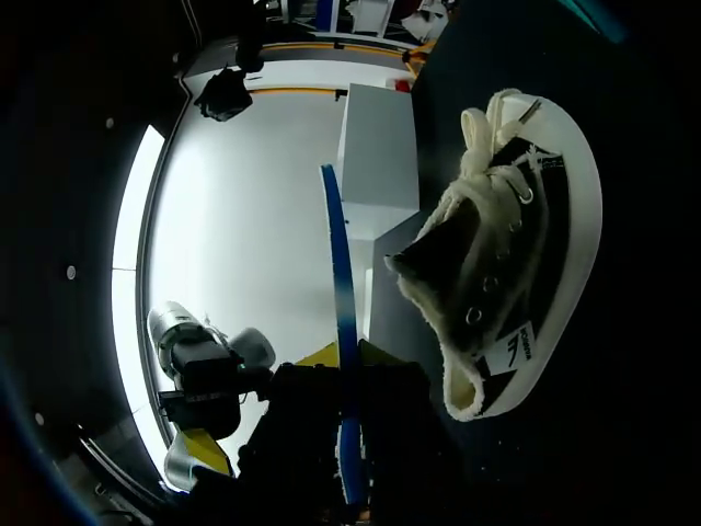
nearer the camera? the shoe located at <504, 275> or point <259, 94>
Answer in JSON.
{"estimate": "shoe located at <504, 275>"}
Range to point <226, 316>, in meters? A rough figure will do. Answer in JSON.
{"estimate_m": 1.50}
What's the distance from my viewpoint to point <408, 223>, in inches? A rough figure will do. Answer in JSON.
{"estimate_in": 18}
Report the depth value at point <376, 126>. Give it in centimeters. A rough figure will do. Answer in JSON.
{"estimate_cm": 39}
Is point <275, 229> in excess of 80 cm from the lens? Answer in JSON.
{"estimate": true}
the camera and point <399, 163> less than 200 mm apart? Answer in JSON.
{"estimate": false}
